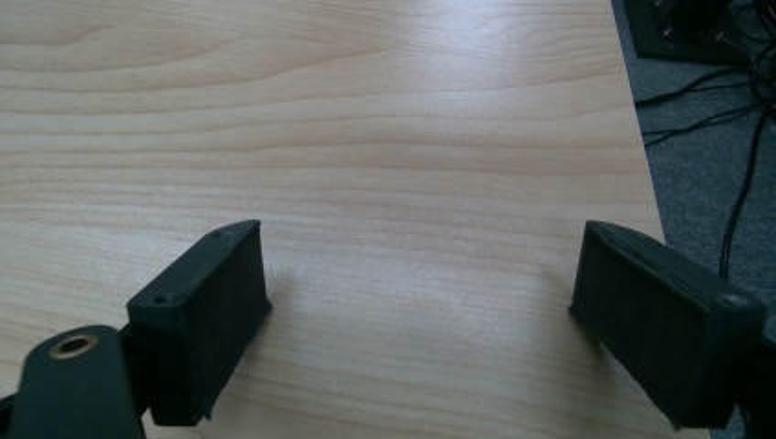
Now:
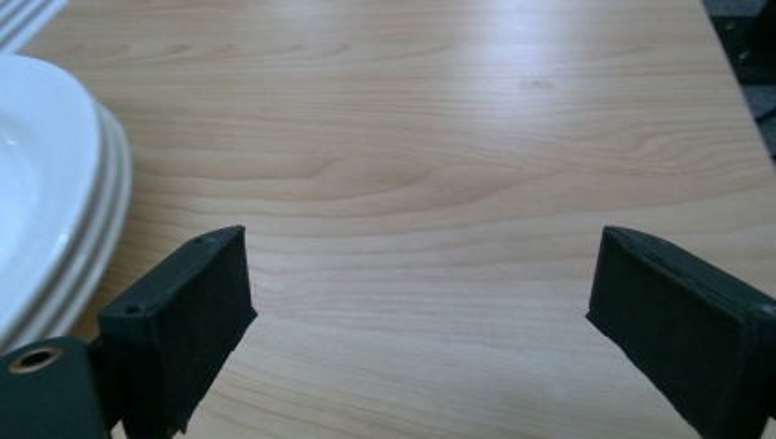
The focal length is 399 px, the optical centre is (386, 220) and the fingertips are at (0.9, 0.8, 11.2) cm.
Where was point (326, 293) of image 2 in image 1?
[33, 181]
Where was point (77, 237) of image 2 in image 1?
out of view
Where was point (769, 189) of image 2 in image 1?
[610, 76]
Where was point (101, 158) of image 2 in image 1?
out of view
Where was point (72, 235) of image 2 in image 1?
out of view
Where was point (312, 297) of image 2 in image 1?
[11, 185]
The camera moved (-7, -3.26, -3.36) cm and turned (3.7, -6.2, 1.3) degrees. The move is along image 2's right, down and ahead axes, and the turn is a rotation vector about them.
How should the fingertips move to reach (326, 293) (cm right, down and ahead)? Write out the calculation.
Same point in image 1: (33, 181)
Lens distortion: small
Without the rotation = (33, 181) rotated by (-3.7, 6.2, -1.3) degrees = (104, 216)
Parallax in x = 104 - 326 = -222 px
Pixels from centre = 104 - 386 = -282 px
Depth = (focal length · move right - pixels from centre · move ahead) / parallax = (399 · (-7) - (-282) · (-3.36)) / (-222) = (-2793 - 947.52) / (-222) = -3740.52 / (-222) = 16.8 cm
Right of the camera = (x - centre x) · depth / focal length = (326 - 386) · 16.8 / 399 = -2.5 cm
Down from the camera = (y - centre y) · depth / focal length = (293 - 220) · 16.8 / 399 = 3.1 cm
Offset = (right, down, depth) - fingertips = (-2.5, 3.1, 16.8) - (0.9, 0.8, 11.2) = (-3.4, 2.3, 5.6) cm
Between the fingers? no
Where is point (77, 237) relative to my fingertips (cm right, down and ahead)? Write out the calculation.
Same point in image 1: out of view, so can't triangulate
Depth ≈ 13.5 cm
Right of the camera = (x - centre x) · depth / focal length = (77 - 386) · 13.5 / 399 = -10.5 cm
Down from the camera = (y - centre y) · depth / focal length = (237 - 220) · 13.5 / 399 = 0.6 cm
Offset = (right, down, depth) - fingertips = (-10.5, 0.6, 13.5) - (0.9, 0.8, 11.2) = (-11.4, -0.2, 2.3) cm
Between the fingers? no
